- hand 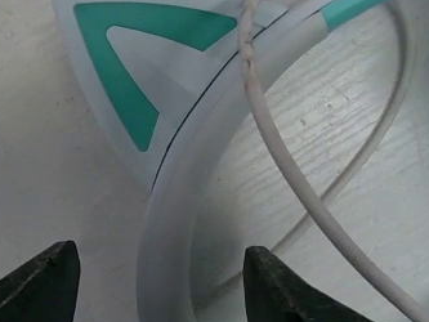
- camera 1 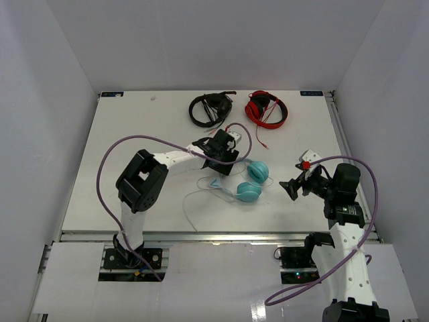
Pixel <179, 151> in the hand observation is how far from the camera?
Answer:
13.2 cm.
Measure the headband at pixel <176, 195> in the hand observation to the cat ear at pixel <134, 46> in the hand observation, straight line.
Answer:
4.2 cm.
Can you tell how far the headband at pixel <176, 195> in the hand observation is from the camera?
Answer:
13.3 cm.
